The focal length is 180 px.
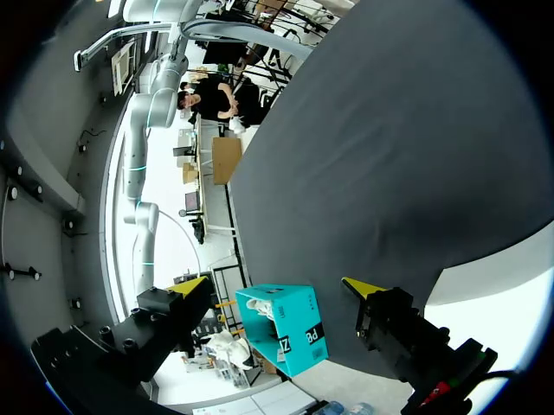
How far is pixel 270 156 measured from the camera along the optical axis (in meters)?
0.698

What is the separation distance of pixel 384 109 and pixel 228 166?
9.512 ft

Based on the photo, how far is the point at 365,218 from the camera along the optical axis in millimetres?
365

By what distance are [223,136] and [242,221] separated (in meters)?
3.485

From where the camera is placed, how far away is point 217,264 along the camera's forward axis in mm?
3151

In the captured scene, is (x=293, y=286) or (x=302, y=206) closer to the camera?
(x=302, y=206)

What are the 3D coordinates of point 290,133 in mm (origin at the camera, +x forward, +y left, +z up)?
(571, -51, 262)

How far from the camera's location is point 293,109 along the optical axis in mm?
542

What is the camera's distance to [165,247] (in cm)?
278.9

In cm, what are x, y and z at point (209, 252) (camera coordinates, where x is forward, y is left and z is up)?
(314.1, 119.3, -73.4)

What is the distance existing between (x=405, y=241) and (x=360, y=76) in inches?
14.89

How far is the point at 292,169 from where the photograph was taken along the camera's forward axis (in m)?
0.582

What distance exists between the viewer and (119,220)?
248.1 centimetres

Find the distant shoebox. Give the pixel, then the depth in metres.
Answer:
(290,334), 0.444 metres

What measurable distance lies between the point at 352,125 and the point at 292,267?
496 mm

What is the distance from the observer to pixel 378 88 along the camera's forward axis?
0.910 feet

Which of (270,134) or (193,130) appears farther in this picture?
(193,130)

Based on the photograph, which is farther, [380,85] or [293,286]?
[293,286]
